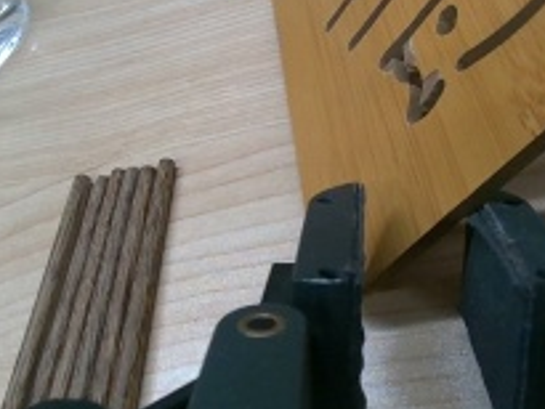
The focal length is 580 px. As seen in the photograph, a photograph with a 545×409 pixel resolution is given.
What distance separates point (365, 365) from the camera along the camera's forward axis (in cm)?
11.8

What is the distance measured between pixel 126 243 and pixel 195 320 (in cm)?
3.2

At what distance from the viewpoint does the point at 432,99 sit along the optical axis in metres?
0.09

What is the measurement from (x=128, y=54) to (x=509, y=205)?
166 mm

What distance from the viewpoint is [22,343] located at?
16.1 centimetres

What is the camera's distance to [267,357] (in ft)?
0.21

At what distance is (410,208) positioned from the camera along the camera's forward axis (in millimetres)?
91

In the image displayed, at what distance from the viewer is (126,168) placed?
0.18 metres

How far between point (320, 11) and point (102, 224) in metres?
0.08

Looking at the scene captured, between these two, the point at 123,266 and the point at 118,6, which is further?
the point at 118,6

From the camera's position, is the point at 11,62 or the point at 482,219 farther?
the point at 11,62

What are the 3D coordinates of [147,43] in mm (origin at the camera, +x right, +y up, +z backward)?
(-43, 57, -213)

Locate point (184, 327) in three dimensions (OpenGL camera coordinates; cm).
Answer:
(-2.0, -2.9, -14.3)

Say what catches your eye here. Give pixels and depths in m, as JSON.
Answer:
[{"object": "lone mat", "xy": [495, 25], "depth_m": 0.078}]

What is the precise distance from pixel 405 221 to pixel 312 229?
0.055 ft

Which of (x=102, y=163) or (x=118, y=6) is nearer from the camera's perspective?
(x=102, y=163)

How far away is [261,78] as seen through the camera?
17.7 cm

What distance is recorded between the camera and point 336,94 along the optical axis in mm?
132
